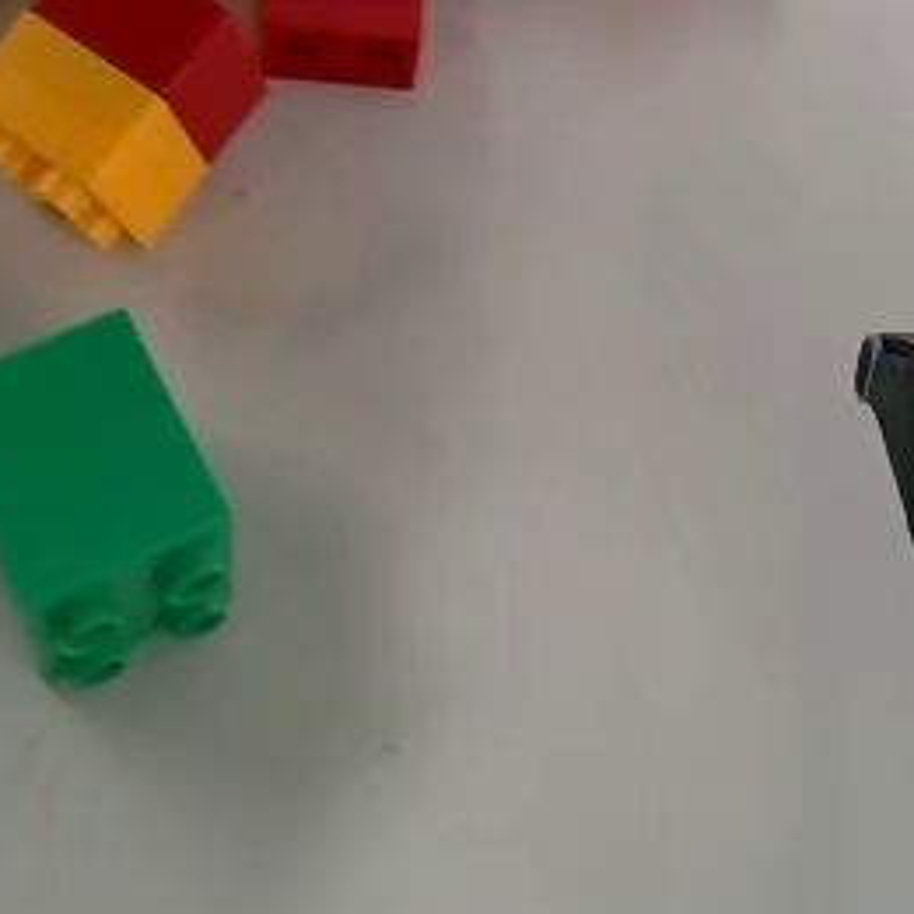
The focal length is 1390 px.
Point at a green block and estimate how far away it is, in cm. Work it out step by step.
Location: (82, 495)
Endpoints: (28, 345), (159, 639)
Apparent size = sqrt((159 - 28)^2 + (639 - 345)^2) = 322 px
Physical size: about 4.4 cm
Depth = focal length * physical size / apparent size = 1390 * 4.4 / 322 = 19.0 cm
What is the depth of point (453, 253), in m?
0.238
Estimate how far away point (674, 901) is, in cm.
18.1
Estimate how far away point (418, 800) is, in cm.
19.0
